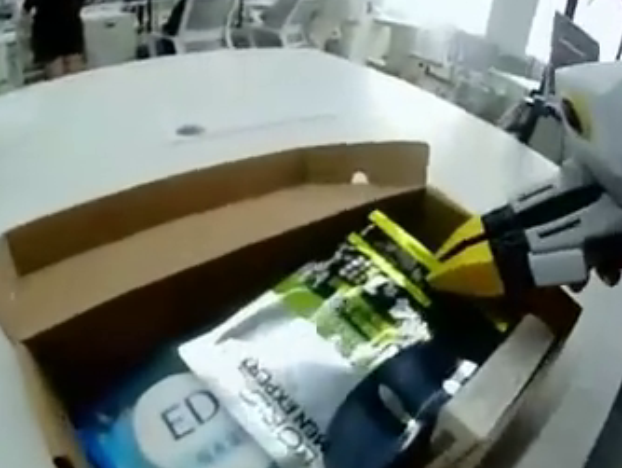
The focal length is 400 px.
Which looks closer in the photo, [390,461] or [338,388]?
[390,461]

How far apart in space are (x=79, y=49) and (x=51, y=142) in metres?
2.381

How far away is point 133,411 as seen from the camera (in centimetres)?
17.3

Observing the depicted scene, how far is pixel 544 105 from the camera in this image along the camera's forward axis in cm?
80.7

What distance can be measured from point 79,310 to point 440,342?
18.9 cm

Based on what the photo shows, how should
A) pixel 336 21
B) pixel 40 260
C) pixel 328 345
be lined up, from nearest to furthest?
pixel 328 345, pixel 40 260, pixel 336 21

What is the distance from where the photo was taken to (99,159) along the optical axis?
45.0cm

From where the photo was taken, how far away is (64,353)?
152 mm

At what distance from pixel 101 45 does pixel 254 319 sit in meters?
3.085

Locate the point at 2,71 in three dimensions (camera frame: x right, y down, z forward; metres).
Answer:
(-2.289, -1.427, 2.179)

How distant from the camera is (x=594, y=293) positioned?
1.291 feet

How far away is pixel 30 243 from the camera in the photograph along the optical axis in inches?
9.83

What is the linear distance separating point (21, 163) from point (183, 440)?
0.484m

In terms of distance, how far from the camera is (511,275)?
197 millimetres

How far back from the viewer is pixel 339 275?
23.3cm

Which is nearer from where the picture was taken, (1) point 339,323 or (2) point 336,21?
(1) point 339,323

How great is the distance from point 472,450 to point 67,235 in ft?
1.027

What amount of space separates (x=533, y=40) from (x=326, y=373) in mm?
5052

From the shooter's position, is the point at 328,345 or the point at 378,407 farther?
the point at 328,345

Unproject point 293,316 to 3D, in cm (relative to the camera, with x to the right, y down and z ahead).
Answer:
(-1.0, 4.5, 21.3)

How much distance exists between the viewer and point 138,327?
180 mm

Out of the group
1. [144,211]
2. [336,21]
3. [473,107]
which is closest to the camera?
[144,211]

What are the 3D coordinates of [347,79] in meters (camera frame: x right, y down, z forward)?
(0.095, -0.389, 0.929)
